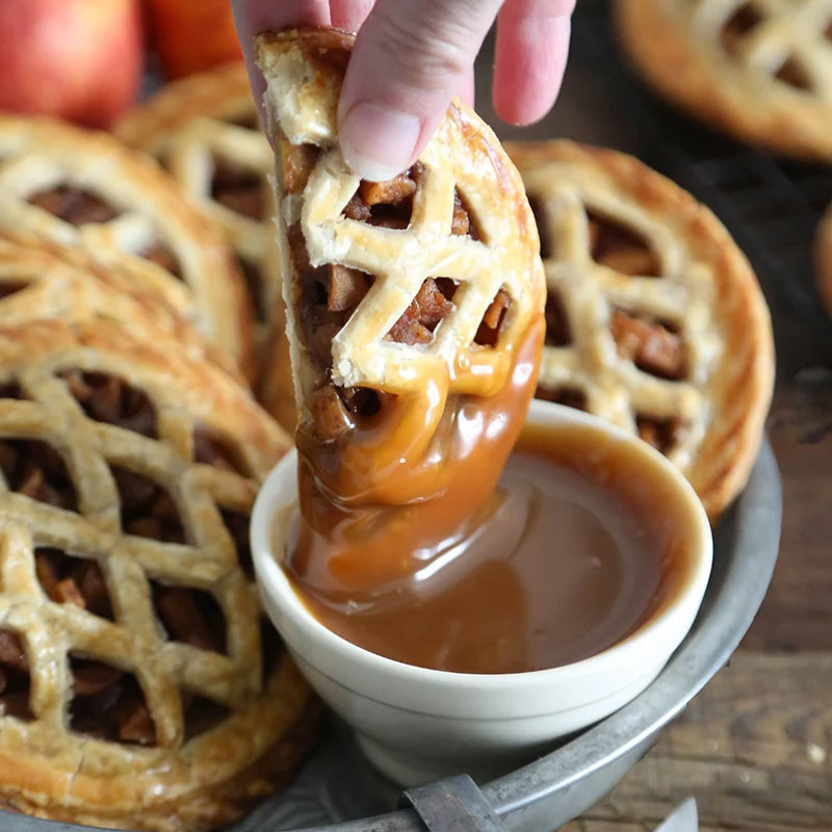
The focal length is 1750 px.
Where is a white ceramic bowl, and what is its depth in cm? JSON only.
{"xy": [460, 701], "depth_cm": 30.7}
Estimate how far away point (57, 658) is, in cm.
32.8
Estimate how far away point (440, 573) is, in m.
0.330
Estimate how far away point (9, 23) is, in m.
0.469
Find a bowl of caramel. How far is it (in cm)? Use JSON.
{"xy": [501, 604], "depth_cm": 32.5}
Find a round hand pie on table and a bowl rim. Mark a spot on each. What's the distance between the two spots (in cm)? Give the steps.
Round hand pie on table: pixel (650, 313), depth ≈ 40.0 cm
Bowl rim: pixel (497, 680), depth ≈ 30.4 cm
Offset in the image plane ≈ 8.0 cm
Depth offset = 40.0 - 30.4 = 9.6 cm
Distance = sqrt(offset in the image plane^2 + depth offset^2) = sqrt(8.0^2 + 9.6^2) = 12.5 cm
